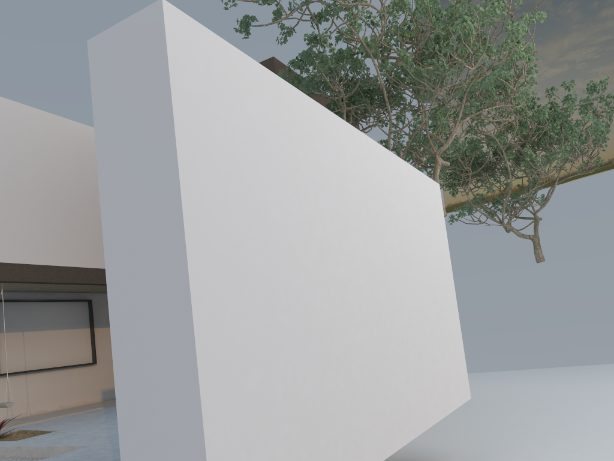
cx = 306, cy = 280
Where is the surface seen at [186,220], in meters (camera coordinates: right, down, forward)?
(-0.49, -0.25, 2.17)

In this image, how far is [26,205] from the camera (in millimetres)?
9806

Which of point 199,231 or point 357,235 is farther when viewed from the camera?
point 357,235

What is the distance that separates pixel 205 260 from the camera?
2.23 meters

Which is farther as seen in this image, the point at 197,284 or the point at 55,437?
the point at 55,437

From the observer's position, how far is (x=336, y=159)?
3567mm

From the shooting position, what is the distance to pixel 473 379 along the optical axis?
12.8 meters

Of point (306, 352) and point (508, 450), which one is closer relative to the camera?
point (306, 352)

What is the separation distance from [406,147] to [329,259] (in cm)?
498

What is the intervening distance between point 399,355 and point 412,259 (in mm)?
1009

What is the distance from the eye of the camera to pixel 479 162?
1412 centimetres

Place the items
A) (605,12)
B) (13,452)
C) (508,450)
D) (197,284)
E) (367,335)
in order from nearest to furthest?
(197,284)
(367,335)
(13,452)
(508,450)
(605,12)

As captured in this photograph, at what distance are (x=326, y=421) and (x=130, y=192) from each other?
1.57 meters

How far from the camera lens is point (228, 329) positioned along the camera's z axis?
7.53ft

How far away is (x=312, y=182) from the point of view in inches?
126

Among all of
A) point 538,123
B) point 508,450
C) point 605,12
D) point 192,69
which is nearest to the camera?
point 192,69

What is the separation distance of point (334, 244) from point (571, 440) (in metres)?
4.30

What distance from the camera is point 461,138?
1989cm

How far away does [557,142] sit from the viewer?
13.2 metres

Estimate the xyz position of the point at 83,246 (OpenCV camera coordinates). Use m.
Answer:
(-4.55, -0.69, 10.75)

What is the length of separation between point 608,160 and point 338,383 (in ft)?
55.4

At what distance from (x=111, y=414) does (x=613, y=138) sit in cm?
1645

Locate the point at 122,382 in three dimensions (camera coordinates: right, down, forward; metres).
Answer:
(-0.80, 0.44, 2.30)
